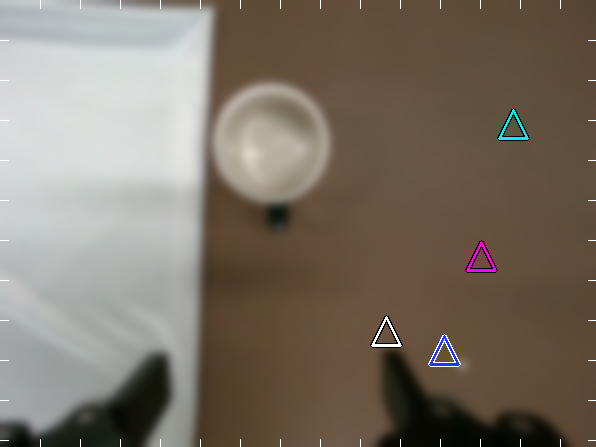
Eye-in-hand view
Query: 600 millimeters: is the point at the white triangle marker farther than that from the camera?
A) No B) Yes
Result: A
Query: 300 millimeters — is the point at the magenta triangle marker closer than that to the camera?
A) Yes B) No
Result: B
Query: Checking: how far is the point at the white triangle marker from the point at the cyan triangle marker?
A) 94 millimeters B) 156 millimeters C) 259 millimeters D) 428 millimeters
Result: C
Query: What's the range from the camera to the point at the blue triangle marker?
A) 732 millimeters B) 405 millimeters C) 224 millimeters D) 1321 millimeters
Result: B
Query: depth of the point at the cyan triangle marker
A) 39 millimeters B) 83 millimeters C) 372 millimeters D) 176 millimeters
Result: C
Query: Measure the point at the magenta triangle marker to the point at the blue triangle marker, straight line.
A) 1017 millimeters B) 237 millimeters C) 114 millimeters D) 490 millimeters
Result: C
